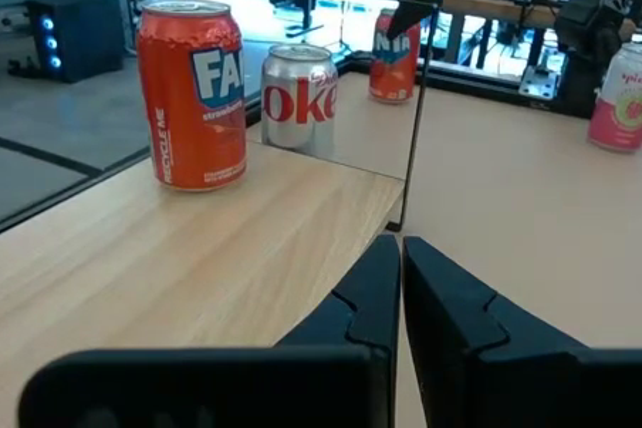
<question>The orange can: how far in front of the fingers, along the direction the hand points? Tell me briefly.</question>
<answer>Approx. 19.3 cm.</answer>
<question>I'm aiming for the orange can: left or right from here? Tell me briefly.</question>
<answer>Left, that's it.</answer>
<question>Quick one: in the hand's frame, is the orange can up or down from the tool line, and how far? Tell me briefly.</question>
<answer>That's 0.7 cm up, gripper frame.</answer>
